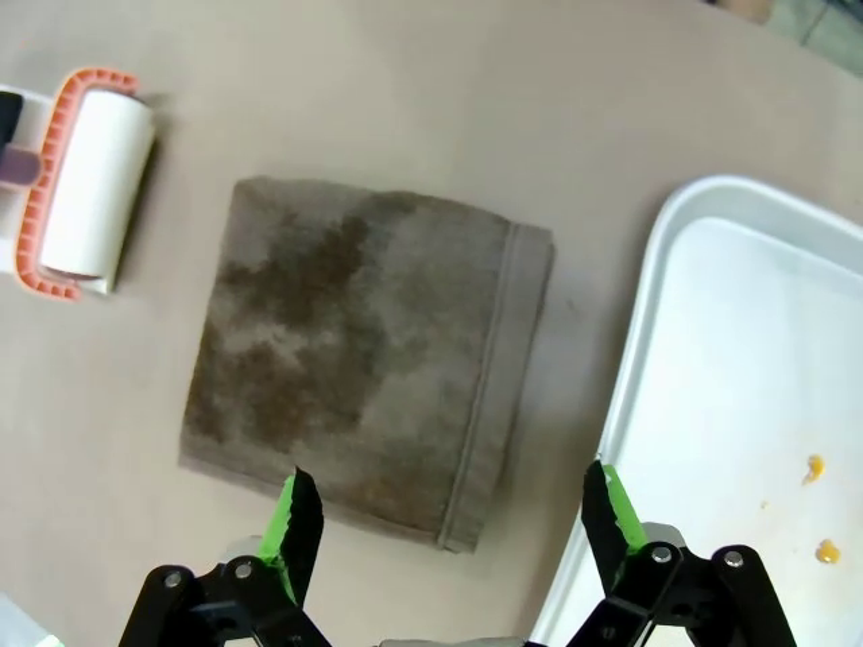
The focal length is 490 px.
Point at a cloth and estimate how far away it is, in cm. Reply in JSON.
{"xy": [372, 316], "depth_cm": 23.4}
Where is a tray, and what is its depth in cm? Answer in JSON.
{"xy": [738, 384], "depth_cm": 21.5}
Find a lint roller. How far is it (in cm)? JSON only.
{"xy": [76, 148], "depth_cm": 21.1}
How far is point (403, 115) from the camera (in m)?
0.24
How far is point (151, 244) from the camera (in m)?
0.26
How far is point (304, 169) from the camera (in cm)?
25.0
